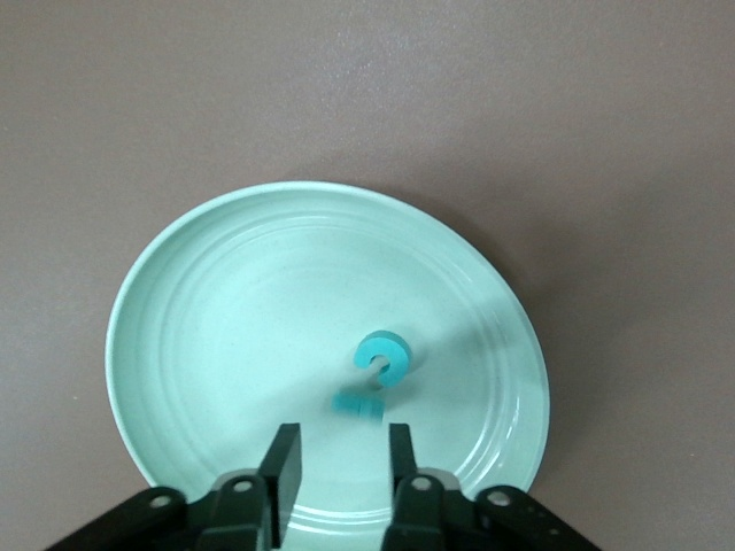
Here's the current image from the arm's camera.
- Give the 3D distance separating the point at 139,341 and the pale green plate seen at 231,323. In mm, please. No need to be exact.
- That's roughly 44 millimetres.
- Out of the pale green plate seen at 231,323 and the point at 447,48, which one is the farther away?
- That's the pale green plate seen at 231,323.
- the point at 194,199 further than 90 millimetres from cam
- Yes.
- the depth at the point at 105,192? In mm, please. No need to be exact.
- The camera is 208 millimetres from the point at 105,192.
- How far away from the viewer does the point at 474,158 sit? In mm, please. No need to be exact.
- The point at 474,158 sits about 182 millimetres away.
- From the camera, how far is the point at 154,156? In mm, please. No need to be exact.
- The camera is 200 millimetres from the point at 154,156.
